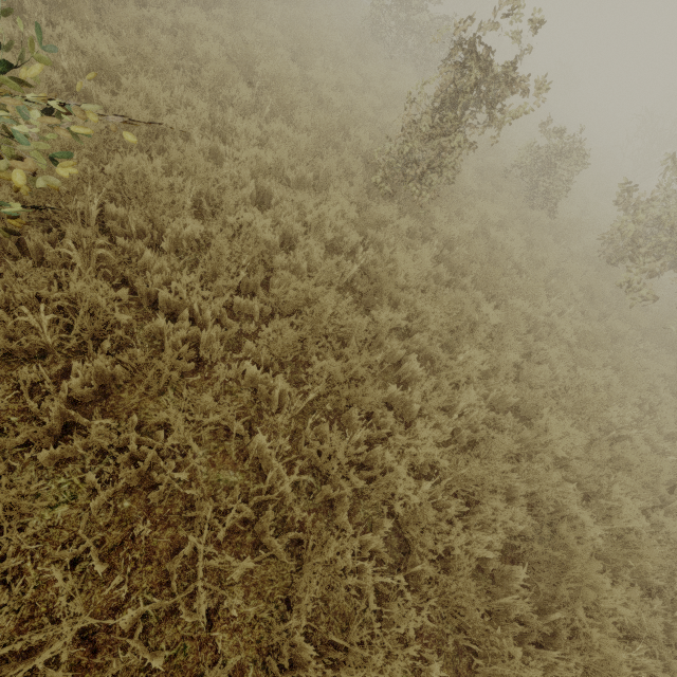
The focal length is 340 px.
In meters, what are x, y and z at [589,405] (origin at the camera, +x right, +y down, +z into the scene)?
(3.80, 1.01, 5.11)

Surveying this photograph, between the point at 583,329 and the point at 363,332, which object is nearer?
the point at 363,332

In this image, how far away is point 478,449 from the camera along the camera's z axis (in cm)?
421

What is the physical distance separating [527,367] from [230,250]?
15.7 feet

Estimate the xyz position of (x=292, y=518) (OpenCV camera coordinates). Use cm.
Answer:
(-41, 161, 303)

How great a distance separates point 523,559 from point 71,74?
28.1ft

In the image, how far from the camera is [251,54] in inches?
279

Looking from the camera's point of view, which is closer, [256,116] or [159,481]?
[159,481]

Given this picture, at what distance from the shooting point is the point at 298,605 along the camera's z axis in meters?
2.44

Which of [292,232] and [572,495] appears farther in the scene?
[292,232]

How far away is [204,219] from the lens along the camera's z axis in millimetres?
4527

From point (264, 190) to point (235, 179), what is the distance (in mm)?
512

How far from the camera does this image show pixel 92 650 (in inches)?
83.8

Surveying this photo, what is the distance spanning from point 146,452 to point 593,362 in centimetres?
696

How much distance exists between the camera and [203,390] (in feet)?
10.9

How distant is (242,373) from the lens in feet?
11.8

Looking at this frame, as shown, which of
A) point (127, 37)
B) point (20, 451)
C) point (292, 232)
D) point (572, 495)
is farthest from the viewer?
point (127, 37)

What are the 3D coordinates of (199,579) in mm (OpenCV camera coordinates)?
(-962, 1663, 2340)

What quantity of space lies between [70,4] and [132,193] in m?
4.15

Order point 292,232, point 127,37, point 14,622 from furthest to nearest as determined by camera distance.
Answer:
point 127,37, point 292,232, point 14,622

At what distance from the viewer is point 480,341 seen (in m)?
4.96

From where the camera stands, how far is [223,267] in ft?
13.1
